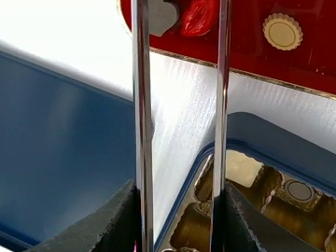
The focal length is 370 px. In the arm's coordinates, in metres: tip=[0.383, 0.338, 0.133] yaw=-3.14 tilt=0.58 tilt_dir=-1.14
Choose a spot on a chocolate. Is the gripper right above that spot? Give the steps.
Chocolate: pixel (283, 32)
Going straight down, the gripper lands at: (209, 140)
Offset right in the image ~ 0.033 m
Offset up in the image ~ 0.057 m
Image right, in the arm's axes = (cos(yaw), sin(yaw)) = (cos(-3.14), sin(-3.14)) = (-1.000, -0.002)
Image up, in the arm's axes = (-sin(yaw), cos(yaw)) = (0.002, -1.000)
Move = offset right * image right + offset up * image up = 0.033 * (-1.000, -0.002) + 0.057 * (0.002, -1.000) = (-0.033, -0.057) m
Target = tip + move = (0.383, 0.338) + (-0.033, -0.057) = (0.350, 0.281) m
Distance to move = sqrt((-0.033)**2 + (-0.057)**2) = 0.066 m
Lined up (within 0.02 m)? 0.066 >= 0.02, so no
